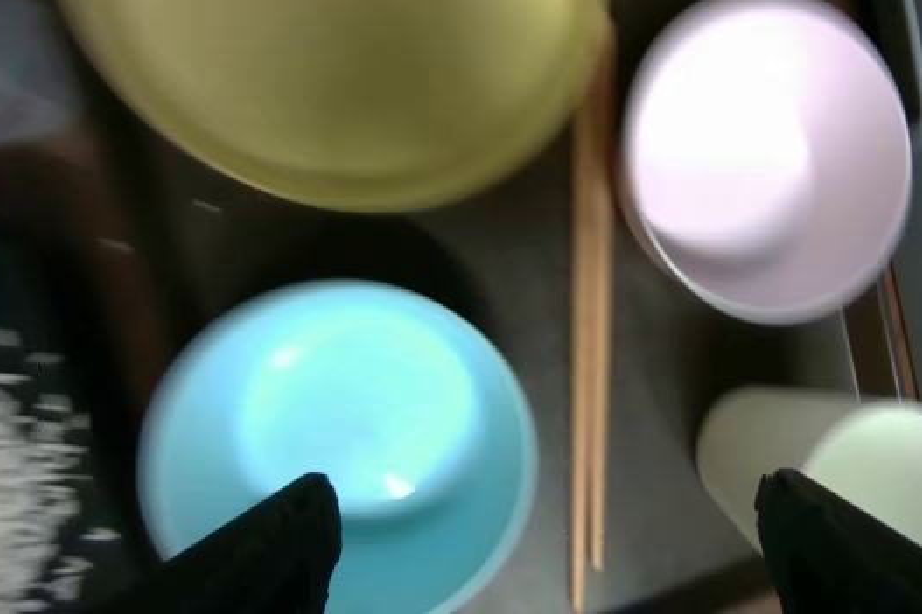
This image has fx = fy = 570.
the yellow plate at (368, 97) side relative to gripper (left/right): left
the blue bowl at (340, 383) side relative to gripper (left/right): left
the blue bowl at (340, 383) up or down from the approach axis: down
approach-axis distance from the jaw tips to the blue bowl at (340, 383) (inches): 5
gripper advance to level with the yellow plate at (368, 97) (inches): 7
